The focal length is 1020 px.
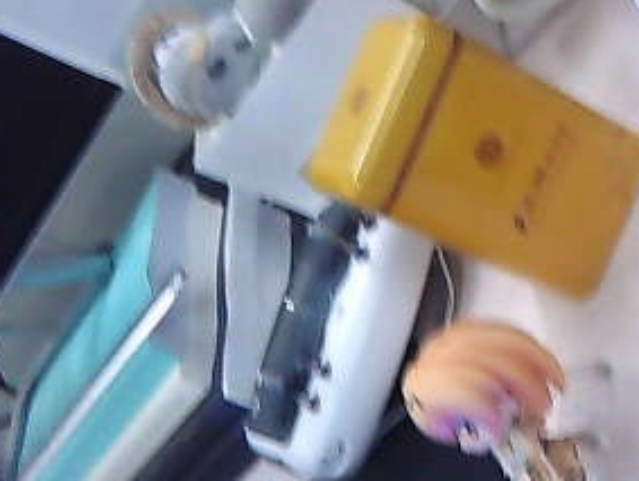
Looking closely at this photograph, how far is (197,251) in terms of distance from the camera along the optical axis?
0.768 m

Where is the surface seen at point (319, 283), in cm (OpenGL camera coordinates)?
(0.0, -2.5, -59.2)

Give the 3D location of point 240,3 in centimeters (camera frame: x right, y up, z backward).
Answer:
(-4.4, 13.4, -59.6)

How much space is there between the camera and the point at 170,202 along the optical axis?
799mm

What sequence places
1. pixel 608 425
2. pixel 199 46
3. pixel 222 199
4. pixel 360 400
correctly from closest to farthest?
pixel 608 425
pixel 360 400
pixel 199 46
pixel 222 199

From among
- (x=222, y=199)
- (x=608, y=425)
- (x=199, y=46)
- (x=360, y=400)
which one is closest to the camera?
(x=608, y=425)

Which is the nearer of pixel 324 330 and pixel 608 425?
pixel 608 425

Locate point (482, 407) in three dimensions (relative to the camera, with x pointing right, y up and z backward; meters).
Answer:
(0.058, -0.060, -0.365)

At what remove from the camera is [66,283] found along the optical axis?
902 millimetres

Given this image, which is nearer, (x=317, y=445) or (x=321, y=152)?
(x=321, y=152)

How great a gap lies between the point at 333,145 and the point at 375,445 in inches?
8.14

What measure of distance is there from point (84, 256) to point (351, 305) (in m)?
0.382

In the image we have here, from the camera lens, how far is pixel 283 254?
0.780m

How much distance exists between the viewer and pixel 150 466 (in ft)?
2.501

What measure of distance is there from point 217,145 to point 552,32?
213 mm

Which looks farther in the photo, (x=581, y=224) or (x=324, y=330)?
(x=324, y=330)

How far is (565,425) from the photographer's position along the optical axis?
42.7 centimetres

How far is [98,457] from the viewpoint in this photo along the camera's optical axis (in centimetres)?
77.9

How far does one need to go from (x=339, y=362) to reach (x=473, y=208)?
0.459 ft

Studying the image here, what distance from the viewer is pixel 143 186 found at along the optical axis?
86.0 centimetres

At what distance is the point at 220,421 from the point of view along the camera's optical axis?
705mm

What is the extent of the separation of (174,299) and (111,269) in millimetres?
175

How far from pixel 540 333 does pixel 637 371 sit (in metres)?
0.076
